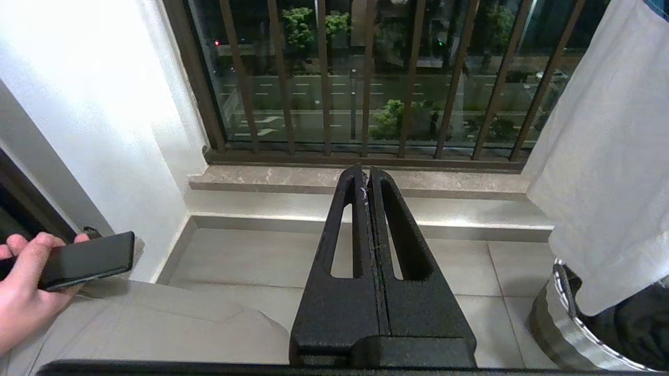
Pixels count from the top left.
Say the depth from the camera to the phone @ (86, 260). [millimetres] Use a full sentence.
The distance between the lens and the phone @ (86, 260) is 373 mm.
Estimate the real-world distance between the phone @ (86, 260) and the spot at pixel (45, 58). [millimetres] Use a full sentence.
The estimated distance from the spot at pixel (45, 58) to the phone @ (86, 260) is 628 mm.
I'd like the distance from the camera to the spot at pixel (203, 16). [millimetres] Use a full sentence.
The depth of the spot at pixel (203, 16) is 964 mm.
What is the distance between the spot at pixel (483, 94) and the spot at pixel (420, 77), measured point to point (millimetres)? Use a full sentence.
Measured in 3D, the distance from the spot at pixel (483, 94) to the spot at pixel (420, 77) is 200 mm.
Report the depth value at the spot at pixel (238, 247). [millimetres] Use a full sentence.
The image puts the spot at pixel (238, 247) at a depth of 1318 mm.
